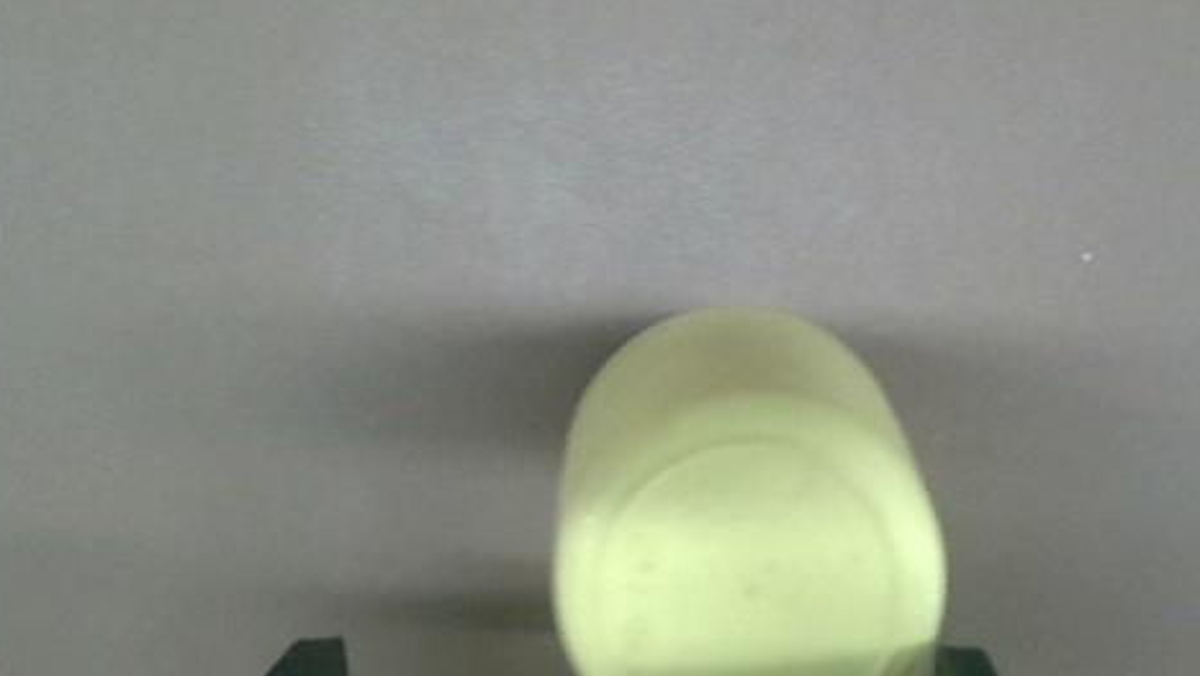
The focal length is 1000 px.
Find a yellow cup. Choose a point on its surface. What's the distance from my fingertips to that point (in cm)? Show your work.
Where the fingertips would meet: pixel (650, 672), depth ~ 16.4 cm
Yellow cup: pixel (751, 543), depth ~ 14.0 cm
Forward = object depth - fingertip depth = 14.0 - 16.4 = -2.4 cm
Right of the fingertips ~ 1.6 cm
Down from the fingertips ~ -2.7 cm
Straight-line distance = sqrt(forward**2 + right**2 + down**2) = sqrt((-2.4)**2 + 1.6**2 + (-2.7)**2) = 4.0 cm
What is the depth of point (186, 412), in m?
0.220
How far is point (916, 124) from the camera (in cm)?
22.0
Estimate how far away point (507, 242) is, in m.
0.220
